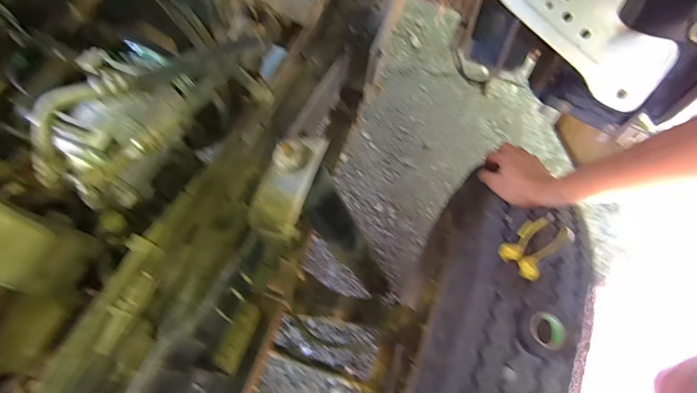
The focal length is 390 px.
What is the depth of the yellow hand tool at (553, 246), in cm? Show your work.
Edge pixels: (566, 226), (520, 275)
Actual size across the line of sight ≈ 9.4 cm
Size in the image = √((566 - 520)² + (275 - 226)²) = 67 px
Depth = focal length × actual size / size in the image = 390 × 9.4 / 67 = 54.7 cm
